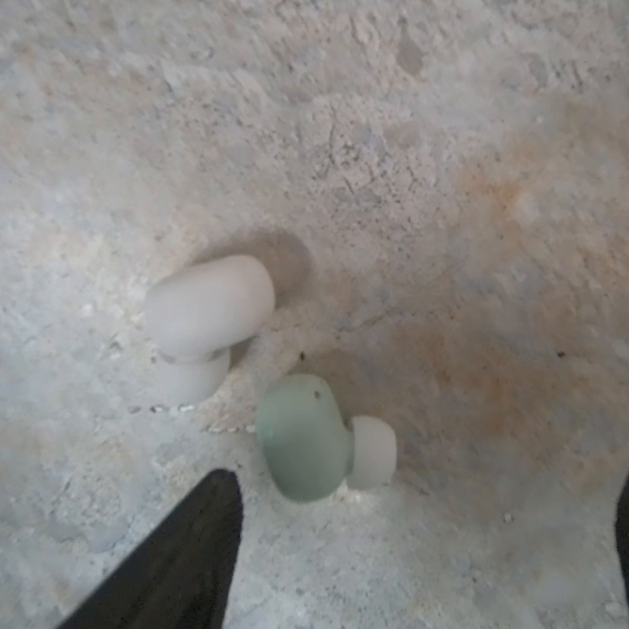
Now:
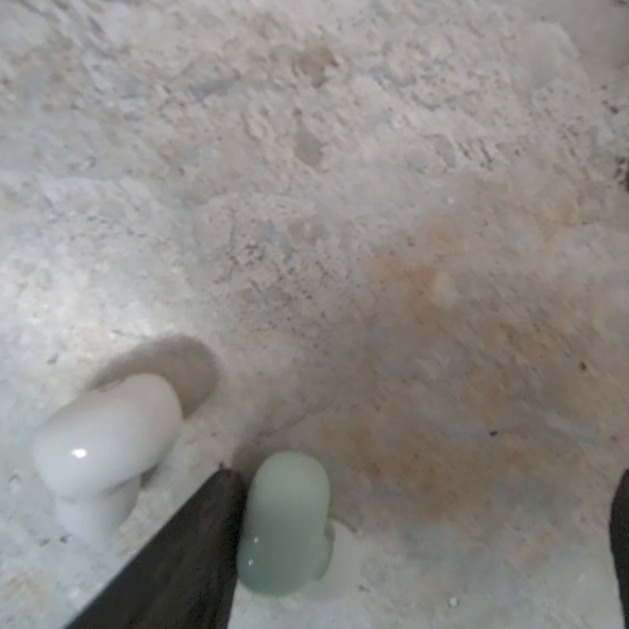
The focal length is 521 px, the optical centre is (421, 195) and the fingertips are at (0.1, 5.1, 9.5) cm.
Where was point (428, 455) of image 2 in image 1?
[496, 369]
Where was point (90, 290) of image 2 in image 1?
[198, 174]
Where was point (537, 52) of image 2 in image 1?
out of view
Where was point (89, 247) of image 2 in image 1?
[201, 133]
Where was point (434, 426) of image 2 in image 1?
[504, 341]
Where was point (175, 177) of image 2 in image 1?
[284, 74]
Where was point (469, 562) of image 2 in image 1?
[526, 480]
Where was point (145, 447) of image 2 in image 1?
[240, 321]
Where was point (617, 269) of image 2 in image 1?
out of view
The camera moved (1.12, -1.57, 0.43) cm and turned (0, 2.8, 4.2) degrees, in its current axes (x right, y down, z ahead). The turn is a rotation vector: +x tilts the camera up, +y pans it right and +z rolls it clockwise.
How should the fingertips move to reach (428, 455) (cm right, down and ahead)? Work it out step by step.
Same point in image 1: (496, 369)
Lens distortion: small
Corrected for the turn = (496, 369) rotated by (0, -2.8, -4.2) degrees = (483, 363)
Disparity in y = 363 - 455 = -92 px
Pixels from centre = 363 - 195 = 168 px
Depth = (focal length × move down - pixels from centre × move ahead) / disparity = (521 × (-1.57) - 168 × 0.43) / (-92) = (-817.97 - 72.24) / (-92) = -890.21 / (-92) = 9.7 cm
Right of the camera ≈ 0.1 cm
Down from the camera ≈ 4.5 cm
From the fingertips = (right, down, depth) - fingertips = (0.1, 4.5, 9.7) - (0.1, 5.1, 9.5) = (0.0, -0.6, 0.2) cm
If I closed now, would that point be between the fingertips? yes
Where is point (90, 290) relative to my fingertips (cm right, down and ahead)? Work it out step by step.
Same point in image 1: (198, 174)
Lens distortion: small, but non-square pixels can throw off triangulation
Depth ≈ 9.0 cm
Right of the camera = (x - centre x) × depth / focal length = (90 - 421) × 9.0 / 521 = -5.7 cm
Down from the camera = (y - centre y) × depth / focal length = (290 - 195) × 9.0 / 521 = 1.6 cm
From the fingertips = (right, down, depth) - fingertips = (-5.7, 1.6, 9.0) - (0.1, 5.1, 9.5) = (-5.8, -3.5, -0.5) cm
If I closed now, would that point be between the fingertips? no
